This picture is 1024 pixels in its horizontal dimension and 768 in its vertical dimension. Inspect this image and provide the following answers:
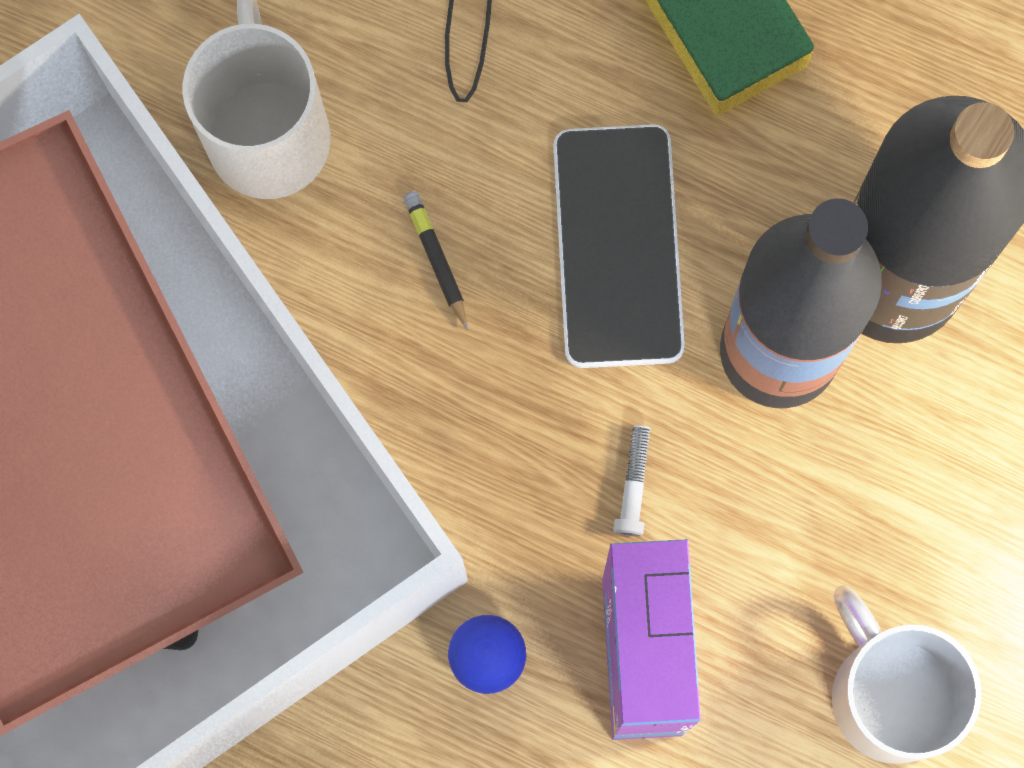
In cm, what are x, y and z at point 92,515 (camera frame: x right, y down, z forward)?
(-24.5, 7.7, 140.1)

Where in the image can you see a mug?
(257, 107)

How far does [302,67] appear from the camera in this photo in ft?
4.830

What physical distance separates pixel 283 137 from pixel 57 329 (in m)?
0.176

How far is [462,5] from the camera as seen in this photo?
155.8 cm

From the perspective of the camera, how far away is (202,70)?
57.64 inches

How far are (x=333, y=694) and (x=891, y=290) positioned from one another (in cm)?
41.9

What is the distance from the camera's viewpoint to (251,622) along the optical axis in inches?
58.23

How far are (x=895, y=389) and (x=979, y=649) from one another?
16.9cm

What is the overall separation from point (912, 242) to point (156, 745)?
1.814 feet

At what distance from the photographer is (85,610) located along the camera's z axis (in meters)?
1.398

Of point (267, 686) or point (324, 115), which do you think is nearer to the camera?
point (267, 686)

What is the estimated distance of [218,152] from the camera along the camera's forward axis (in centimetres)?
145.2

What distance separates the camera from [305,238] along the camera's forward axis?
1.529 m

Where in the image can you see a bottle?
(801, 305)

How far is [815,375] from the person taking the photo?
4.614ft

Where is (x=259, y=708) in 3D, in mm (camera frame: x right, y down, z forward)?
(-146, 188, 1389)

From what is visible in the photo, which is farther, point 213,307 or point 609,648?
point 213,307
